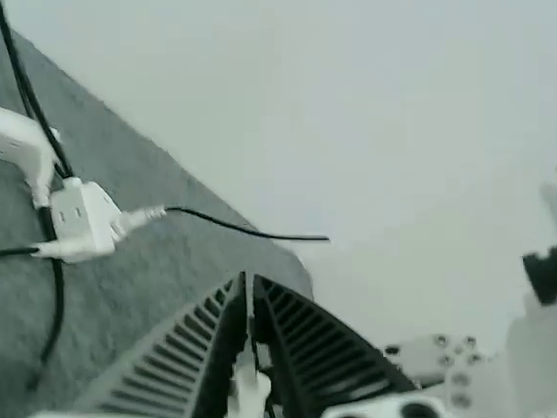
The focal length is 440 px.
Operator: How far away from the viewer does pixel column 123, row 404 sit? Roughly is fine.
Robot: Seen from the camera, pixel column 123, row 404 lies at a depth of 8 cm.
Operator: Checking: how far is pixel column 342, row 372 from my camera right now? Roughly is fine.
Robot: Pixel column 342, row 372 is at a depth of 9 cm.
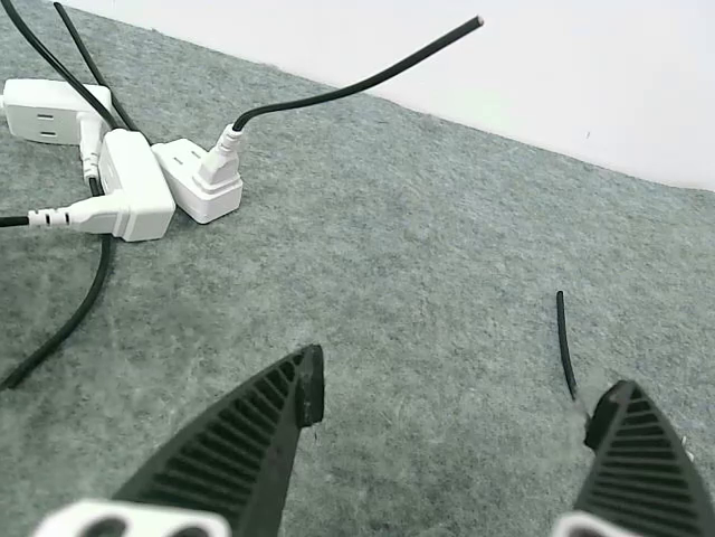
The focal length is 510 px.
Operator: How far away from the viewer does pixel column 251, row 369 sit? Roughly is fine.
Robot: Seen from the camera, pixel column 251, row 369 lies at a depth of 21 cm.
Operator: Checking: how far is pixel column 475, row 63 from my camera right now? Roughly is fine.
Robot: Pixel column 475, row 63 is at a depth of 39 cm.
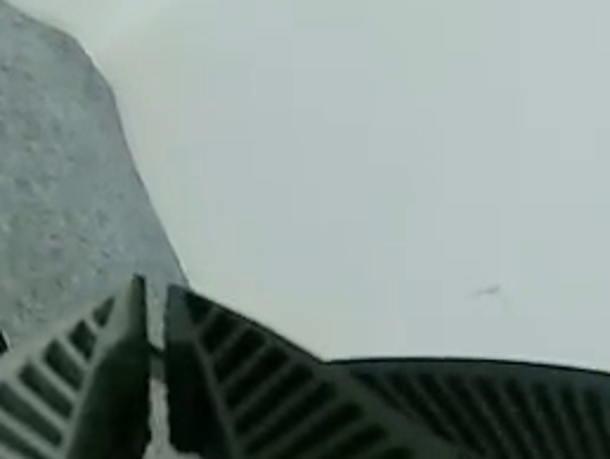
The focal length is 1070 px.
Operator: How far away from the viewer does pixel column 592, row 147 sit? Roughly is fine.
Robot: Seen from the camera, pixel column 592, row 147 lies at a depth of 66 cm.
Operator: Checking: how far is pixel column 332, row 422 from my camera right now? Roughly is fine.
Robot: Pixel column 332, row 422 is at a depth of 10 cm.
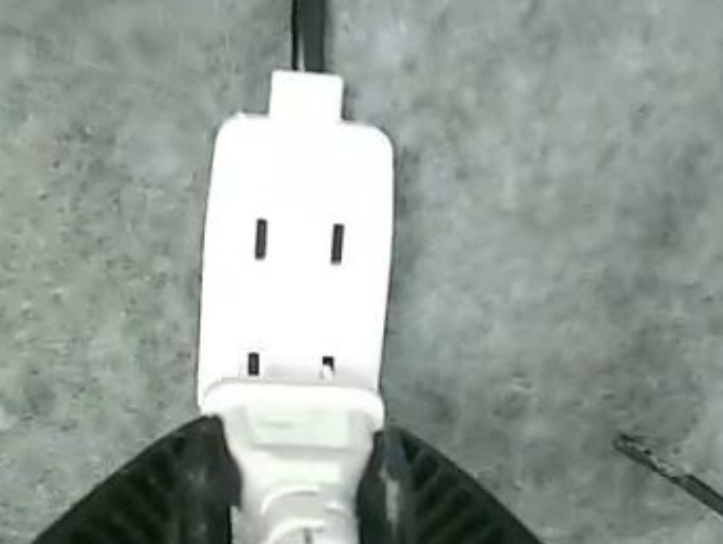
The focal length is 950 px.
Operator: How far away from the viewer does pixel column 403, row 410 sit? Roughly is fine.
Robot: Seen from the camera, pixel column 403, row 410 lies at a depth of 19 cm.
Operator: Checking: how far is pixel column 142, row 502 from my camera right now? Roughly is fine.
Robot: Pixel column 142, row 502 is at a depth of 11 cm.
